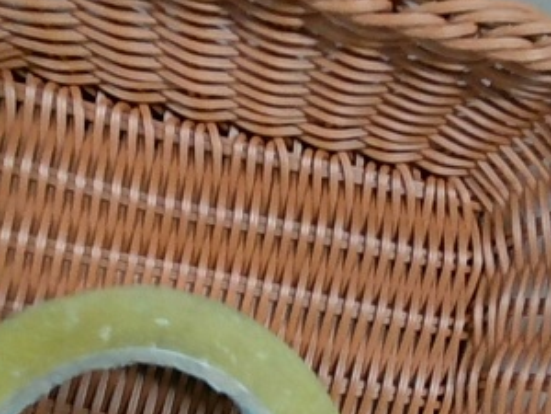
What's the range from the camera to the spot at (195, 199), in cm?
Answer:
About 22.3 cm from the camera.
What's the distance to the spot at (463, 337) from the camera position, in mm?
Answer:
Its depth is about 225 mm.
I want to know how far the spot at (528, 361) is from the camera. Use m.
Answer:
0.204 m, roughly.
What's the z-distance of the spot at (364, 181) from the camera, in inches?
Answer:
Approximately 9.0 in.
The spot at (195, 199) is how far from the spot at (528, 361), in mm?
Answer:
The distance is about 112 mm.
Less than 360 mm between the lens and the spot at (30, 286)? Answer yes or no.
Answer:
yes
